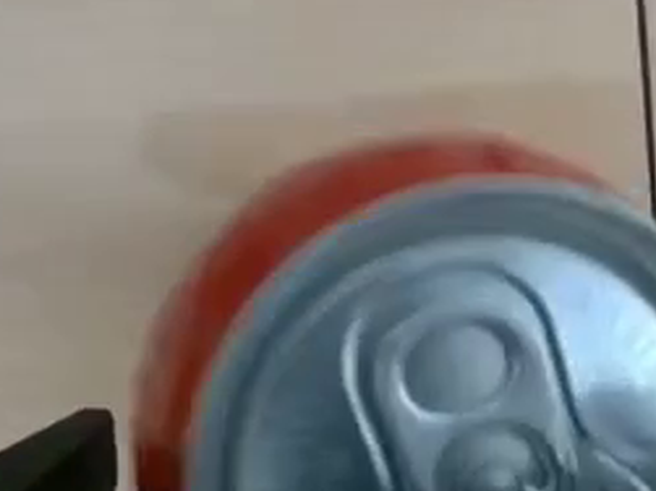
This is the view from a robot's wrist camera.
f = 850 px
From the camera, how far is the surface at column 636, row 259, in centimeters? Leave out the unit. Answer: 8.0
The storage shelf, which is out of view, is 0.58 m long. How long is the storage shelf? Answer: 0.58 m
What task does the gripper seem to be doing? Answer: It seems to be reaching for a drink can.
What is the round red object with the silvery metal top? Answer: A drink can
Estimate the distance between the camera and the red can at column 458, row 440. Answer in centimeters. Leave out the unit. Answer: 7.9
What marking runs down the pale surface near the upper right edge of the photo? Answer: A thin dark line
